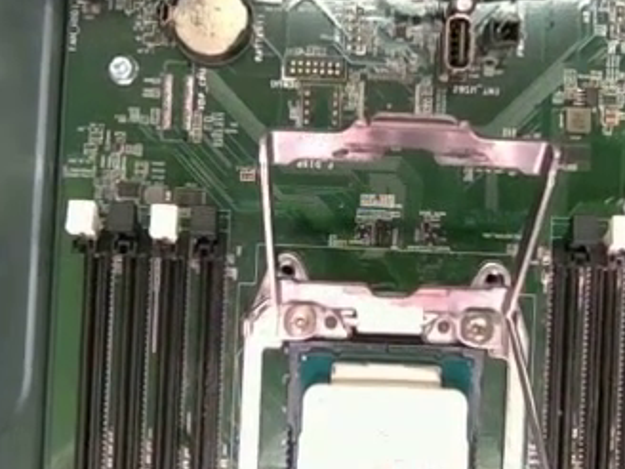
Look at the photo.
Distance of the green motherboard at pixel (378, 71) from the lens? Measure in m. Use a full sentence.
The green motherboard at pixel (378, 71) lies at roughly 0.204 m from the camera.
How far is the green motherboard at pixel (378, 71) to the open socket at pixel (378, 330)? Measure in m. Use a full sentence.
The segment joining the green motherboard at pixel (378, 71) and the open socket at pixel (378, 330) has a length of 0.070 m.
the cpu at pixel (378, 437) further than 0.1 m from cam
yes
